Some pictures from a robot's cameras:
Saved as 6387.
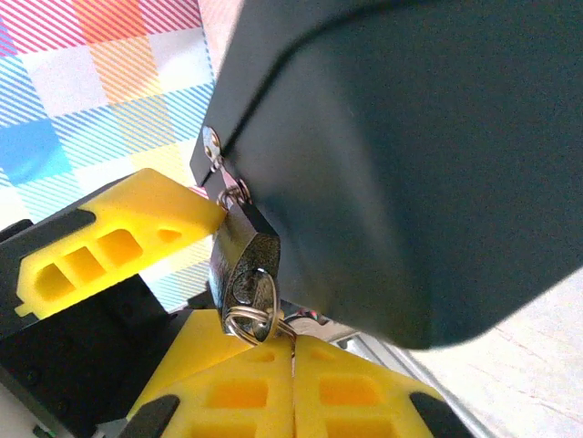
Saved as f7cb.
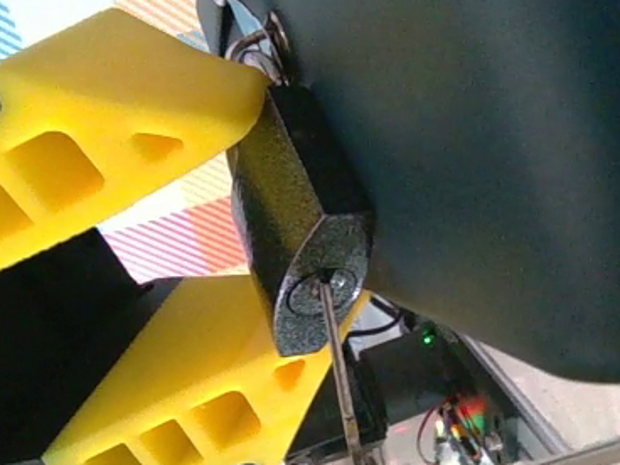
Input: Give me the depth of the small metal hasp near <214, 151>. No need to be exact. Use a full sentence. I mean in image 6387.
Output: The small metal hasp near <214, 151> is at a depth of 14cm.
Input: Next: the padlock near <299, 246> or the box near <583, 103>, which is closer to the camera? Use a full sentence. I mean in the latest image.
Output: Between the padlock near <299, 246> and the box near <583, 103>, the lens is nearest to the box.
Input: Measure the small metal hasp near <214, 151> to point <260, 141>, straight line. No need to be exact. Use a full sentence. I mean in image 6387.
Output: The small metal hasp near <214, 151> and point <260, 141> sit about 4cm from each other.
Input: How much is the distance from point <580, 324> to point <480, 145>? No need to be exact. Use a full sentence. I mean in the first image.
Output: The vector from point <580, 324> to point <480, 145> has a length of 16cm.
